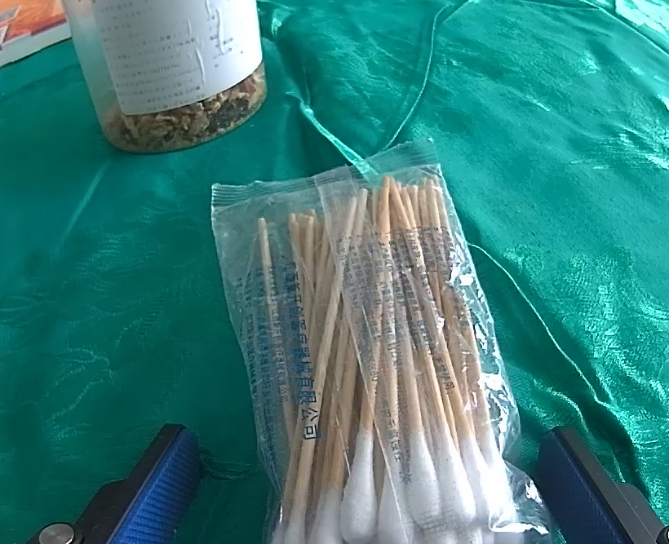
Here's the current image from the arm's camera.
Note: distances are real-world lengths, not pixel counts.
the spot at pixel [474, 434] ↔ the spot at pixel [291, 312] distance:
1.9 inches
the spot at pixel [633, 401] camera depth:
4.6 inches
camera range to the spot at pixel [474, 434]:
3.6 inches
